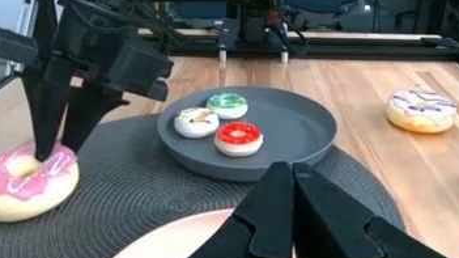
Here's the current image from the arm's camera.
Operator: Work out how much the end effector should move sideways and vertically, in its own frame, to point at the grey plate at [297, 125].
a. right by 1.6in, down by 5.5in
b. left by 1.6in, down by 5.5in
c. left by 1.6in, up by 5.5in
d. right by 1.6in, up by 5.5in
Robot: a.
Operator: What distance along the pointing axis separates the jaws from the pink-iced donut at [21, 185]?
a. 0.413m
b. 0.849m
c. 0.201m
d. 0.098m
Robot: c.
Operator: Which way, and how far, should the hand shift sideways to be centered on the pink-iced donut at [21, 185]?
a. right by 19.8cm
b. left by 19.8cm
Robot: b.
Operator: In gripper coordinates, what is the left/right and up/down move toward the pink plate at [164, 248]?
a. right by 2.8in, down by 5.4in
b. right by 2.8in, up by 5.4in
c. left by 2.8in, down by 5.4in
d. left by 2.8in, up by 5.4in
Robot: c.
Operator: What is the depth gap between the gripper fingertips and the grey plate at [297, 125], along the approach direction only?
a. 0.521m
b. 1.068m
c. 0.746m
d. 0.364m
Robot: d.
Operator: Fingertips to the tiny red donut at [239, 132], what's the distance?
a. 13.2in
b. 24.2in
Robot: a.
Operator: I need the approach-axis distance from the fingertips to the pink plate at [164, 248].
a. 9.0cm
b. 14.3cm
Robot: b.
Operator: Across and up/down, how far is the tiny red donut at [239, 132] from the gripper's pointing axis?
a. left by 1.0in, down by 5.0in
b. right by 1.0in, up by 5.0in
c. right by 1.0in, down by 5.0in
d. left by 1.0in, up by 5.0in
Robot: a.
